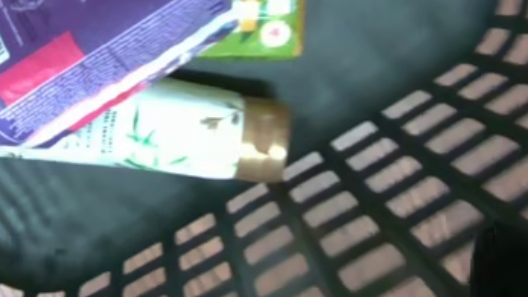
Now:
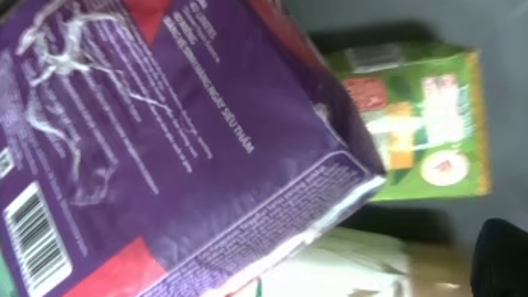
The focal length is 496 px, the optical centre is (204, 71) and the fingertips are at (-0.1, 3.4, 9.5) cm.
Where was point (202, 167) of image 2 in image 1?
out of view
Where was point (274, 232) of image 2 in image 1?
[162, 35]
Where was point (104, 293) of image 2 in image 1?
[35, 71]
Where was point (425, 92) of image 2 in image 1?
out of view
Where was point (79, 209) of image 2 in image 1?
[19, 12]
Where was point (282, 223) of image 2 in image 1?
[169, 28]
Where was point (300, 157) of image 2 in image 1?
out of view
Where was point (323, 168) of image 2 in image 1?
out of view
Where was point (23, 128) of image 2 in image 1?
out of view
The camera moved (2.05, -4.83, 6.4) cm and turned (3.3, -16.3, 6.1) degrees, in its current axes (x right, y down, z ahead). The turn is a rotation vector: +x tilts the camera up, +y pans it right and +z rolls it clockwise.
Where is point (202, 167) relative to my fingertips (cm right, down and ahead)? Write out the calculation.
In image 1: out of view, so can't triangulate
Depth: about 13.6 cm
Right of the camera = (x - centre x) * depth / focal length = (202 - 204) * 13.6 / 496 = -0.1 cm
Down from the camera = (y - centre y) * depth / focal length = (167 - 71) * 13.6 / 496 = 2.6 cm
Offset = (right, down, depth) - fingertips = (-0.1, 2.6, 13.6) - (-0.1, 3.4, 9.5) = (0.0, -0.8, 4.1) cm
Between the fingers? no
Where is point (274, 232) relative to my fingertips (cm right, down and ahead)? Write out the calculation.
In image 1: (162, 35)
Lens distortion: small
Without the rotation = (162, 35) rotated by (-3.3, 16.3, -6.1) degrees = (302, 61)
Shift in y = 61 - 232 = -171 px
Pixels from centre = 61 - 71 = -10 px
Depth = (focal length * move down - pixels from centre * move ahead) / shift = (496 * (-4.83) - (-10) * 6.4) / (-171) = (-2395.68 - (-64)) / (-171) = -2331.68 / (-171) = 13.6 cm
Right of the camera = (x - centre x) * depth / focal length = (274 - 204) * 13.6 / 496 = 1.9 cm
Down from the camera = (y - centre y) * depth / focal length = (232 - 71) * 13.6 / 496 = 4.4 cm
Offset = (right, down, depth) - fingertips = (1.9, 4.4, 13.6) - (-0.1, 3.4, 9.5) = (2.0, 1.0, 4.1) cm
Between the fingers? no
